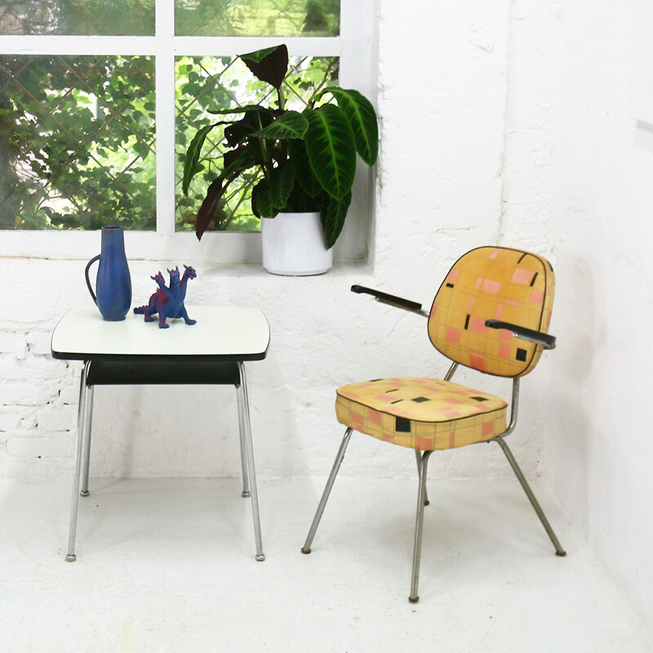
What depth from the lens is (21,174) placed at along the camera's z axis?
3.16m

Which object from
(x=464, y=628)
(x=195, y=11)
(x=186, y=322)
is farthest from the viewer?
(x=195, y=11)

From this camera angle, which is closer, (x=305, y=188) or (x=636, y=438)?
(x=636, y=438)

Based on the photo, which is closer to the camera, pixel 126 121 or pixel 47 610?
pixel 47 610

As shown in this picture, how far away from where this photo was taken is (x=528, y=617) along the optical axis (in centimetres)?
227

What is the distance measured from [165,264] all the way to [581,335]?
4.67 feet

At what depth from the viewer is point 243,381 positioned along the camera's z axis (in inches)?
96.7

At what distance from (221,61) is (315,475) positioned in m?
1.48

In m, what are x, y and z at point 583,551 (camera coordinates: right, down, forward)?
(0.75, 0.66, 2.62)

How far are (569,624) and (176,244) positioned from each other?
5.95ft

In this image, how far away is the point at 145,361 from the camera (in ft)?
7.63

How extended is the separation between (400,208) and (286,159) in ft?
1.35

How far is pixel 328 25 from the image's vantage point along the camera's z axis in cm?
313

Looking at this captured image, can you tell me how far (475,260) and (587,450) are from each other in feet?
2.18

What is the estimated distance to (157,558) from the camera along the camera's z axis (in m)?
2.53

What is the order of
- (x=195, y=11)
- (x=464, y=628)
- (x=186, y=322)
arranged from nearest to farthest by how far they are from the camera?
1. (x=464, y=628)
2. (x=186, y=322)
3. (x=195, y=11)

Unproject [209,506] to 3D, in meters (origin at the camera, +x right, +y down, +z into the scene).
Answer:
(-0.38, 0.58, 2.89)

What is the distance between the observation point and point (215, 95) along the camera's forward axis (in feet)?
10.4

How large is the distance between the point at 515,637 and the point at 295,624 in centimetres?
54

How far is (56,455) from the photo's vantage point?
10.1 ft

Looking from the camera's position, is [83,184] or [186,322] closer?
[186,322]

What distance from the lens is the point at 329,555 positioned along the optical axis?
2576 millimetres

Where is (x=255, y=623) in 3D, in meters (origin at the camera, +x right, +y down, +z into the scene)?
(-0.18, 0.73, 2.22)
